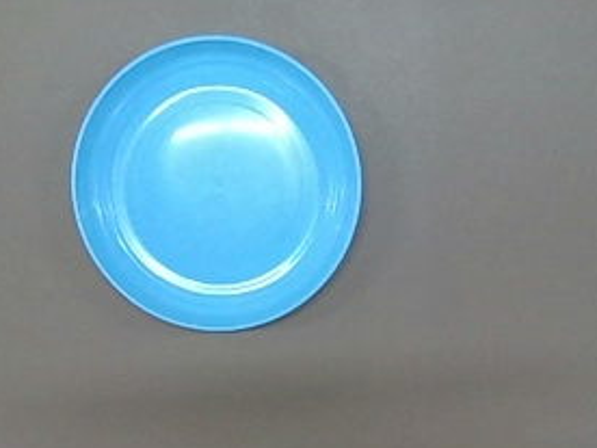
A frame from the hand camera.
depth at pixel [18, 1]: 0.595 metres
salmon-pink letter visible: no
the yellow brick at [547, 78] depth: no yellow brick in view
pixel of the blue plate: [217, 185]
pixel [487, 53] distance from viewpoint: 0.597 metres
